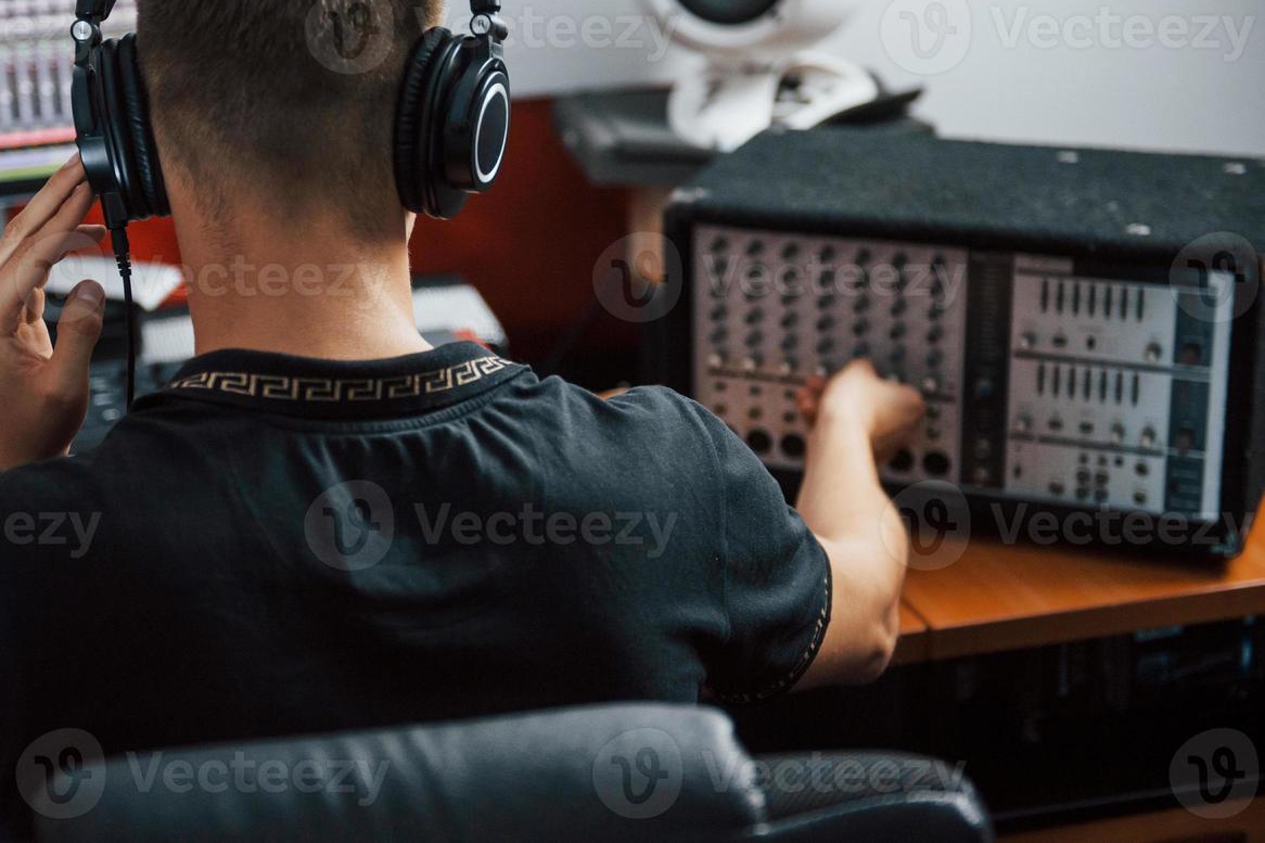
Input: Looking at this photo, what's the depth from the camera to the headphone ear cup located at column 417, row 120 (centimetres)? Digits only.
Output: 127
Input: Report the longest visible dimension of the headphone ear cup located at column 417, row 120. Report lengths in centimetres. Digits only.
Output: 9
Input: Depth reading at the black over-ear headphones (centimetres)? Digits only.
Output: 127
